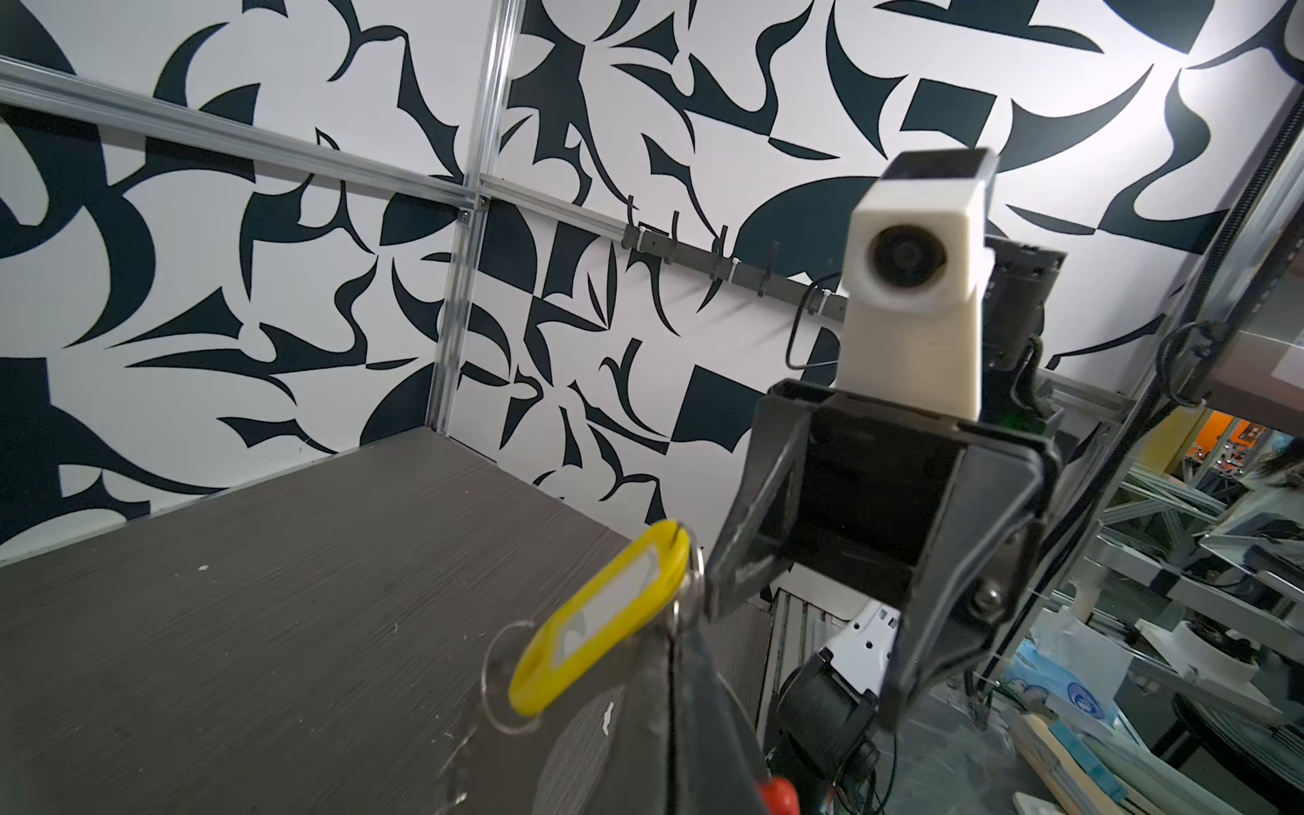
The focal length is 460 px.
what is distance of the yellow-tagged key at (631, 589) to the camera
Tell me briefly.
94 millimetres, roughly.
